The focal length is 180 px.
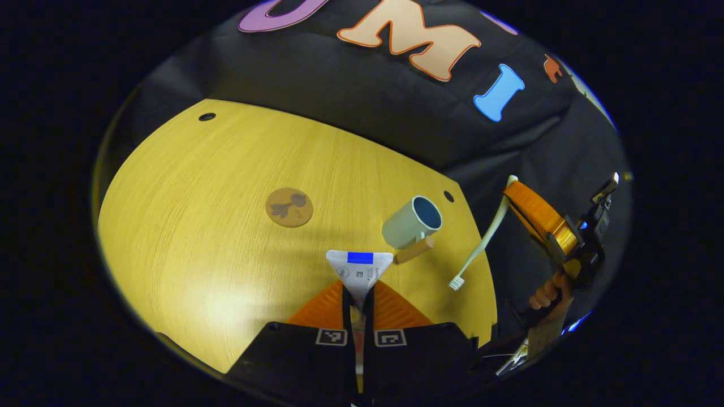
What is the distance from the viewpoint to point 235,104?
0.376 meters

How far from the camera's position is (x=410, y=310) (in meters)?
0.091

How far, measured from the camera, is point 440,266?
1.170 feet

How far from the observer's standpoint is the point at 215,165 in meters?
0.249

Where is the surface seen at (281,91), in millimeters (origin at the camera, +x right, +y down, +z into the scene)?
(-237, -389, 393)

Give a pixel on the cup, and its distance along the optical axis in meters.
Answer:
(411,223), 0.269 meters

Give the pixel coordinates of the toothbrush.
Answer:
(495,223)

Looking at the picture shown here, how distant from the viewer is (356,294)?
0.371 ft

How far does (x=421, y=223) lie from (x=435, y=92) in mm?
472

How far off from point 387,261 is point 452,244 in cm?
37.5

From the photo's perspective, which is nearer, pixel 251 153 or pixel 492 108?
pixel 251 153

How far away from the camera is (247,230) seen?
8.77 inches

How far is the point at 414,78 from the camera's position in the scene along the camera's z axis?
380 mm

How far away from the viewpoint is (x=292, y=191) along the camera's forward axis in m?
0.301

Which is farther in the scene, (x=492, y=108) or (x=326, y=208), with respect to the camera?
(x=492, y=108)

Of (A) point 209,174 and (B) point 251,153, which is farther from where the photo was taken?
(B) point 251,153

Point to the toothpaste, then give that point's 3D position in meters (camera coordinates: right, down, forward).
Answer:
(360,270), at (-0.001, 0.052, 0.124)

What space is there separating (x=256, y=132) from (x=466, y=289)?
0.678m

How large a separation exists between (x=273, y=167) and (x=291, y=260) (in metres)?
0.206

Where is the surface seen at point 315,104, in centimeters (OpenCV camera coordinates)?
(-13.9, -35.2, 45.3)

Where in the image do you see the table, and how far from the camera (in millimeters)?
(215, 226), 198 millimeters
